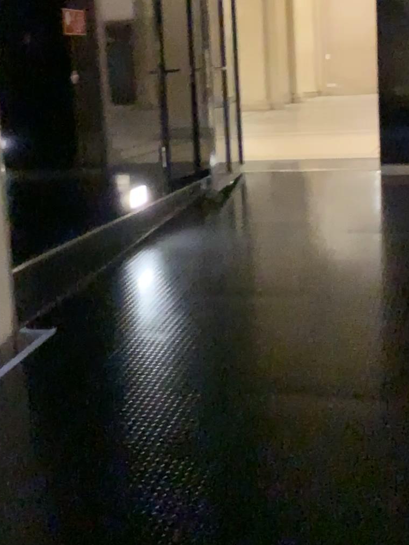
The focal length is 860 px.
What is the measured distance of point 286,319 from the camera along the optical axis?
4358 millimetres

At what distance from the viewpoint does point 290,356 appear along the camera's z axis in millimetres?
3914

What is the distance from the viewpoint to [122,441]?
3283mm

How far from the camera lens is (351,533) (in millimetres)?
2634

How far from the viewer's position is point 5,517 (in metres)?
2.81

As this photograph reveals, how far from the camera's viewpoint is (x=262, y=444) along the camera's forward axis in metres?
3.17

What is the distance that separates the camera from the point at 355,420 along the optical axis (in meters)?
3.31
